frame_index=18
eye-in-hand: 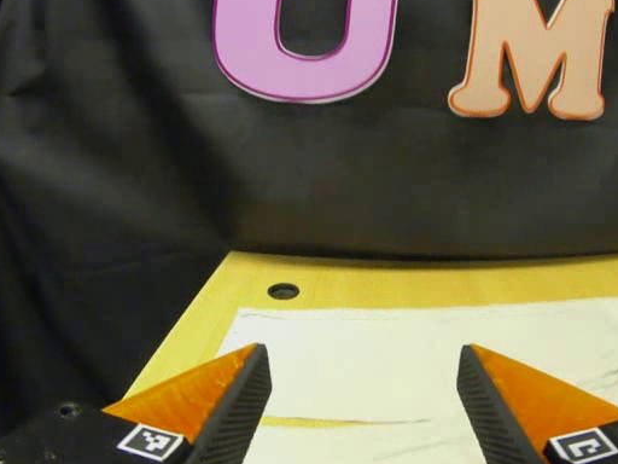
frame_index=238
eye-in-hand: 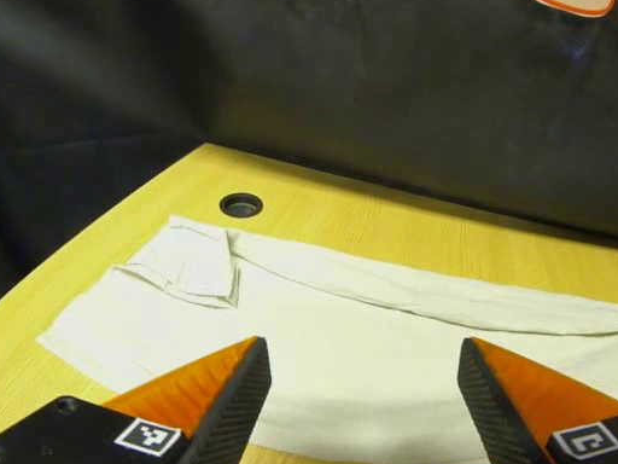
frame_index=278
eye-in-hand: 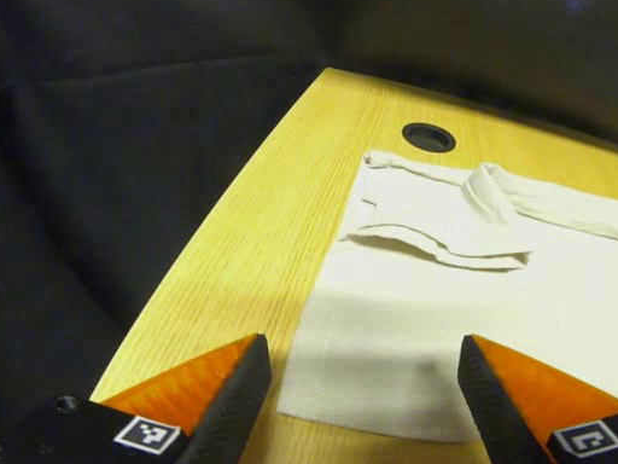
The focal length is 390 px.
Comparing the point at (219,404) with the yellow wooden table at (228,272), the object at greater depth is the yellow wooden table at (228,272).
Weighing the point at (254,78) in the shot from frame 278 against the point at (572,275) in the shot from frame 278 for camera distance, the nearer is the point at (572,275) in the shot from frame 278.
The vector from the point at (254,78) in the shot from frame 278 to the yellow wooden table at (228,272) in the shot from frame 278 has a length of 27.5 cm.
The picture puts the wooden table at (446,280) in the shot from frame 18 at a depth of 65.7 cm.
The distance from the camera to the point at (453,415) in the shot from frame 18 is 36.1 cm.
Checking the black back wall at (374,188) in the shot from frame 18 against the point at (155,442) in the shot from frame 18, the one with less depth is the point at (155,442) in the shot from frame 18.
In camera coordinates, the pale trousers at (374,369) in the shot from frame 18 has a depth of 45.1 cm.
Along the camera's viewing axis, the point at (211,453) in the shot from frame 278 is 9.1 cm out.
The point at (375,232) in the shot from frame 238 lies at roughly 44.9 cm from the camera.
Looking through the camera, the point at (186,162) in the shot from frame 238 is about 54.0 cm away.
